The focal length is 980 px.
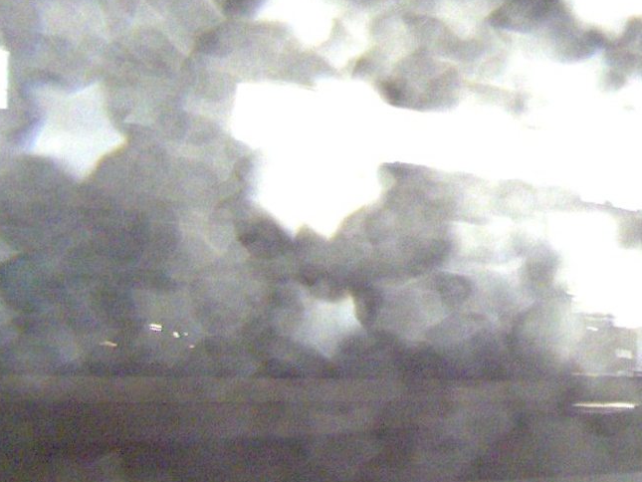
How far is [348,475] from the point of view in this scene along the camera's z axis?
13.4 m

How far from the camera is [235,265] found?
2002cm

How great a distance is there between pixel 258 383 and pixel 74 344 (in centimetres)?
345

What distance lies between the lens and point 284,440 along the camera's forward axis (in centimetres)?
1592

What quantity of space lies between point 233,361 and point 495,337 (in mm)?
6025

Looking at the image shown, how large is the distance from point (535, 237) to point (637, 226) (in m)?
4.76

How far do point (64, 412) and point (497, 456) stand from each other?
824 centimetres

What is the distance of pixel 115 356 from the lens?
19.0 metres

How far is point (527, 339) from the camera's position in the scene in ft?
73.0

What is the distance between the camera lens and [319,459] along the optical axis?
14229mm

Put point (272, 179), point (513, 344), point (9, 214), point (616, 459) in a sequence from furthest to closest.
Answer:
1. point (513, 344)
2. point (272, 179)
3. point (9, 214)
4. point (616, 459)

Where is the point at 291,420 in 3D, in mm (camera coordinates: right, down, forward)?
(-588, 3501, 20017)

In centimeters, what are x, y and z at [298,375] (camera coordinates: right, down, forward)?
(-43, 264, 2016)

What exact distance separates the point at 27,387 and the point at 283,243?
546 cm

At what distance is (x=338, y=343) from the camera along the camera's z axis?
67.6 ft

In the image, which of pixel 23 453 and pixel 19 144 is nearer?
pixel 23 453

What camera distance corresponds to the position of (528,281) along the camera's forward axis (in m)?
22.5

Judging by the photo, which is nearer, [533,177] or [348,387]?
[348,387]

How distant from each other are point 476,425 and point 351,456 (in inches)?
144

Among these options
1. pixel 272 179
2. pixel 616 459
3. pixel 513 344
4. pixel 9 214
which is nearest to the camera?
pixel 616 459

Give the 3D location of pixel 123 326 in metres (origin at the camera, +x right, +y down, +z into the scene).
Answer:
(-3.61, 1.58, 19.34)

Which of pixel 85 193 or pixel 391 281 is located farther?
pixel 391 281

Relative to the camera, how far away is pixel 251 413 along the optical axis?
1976 cm
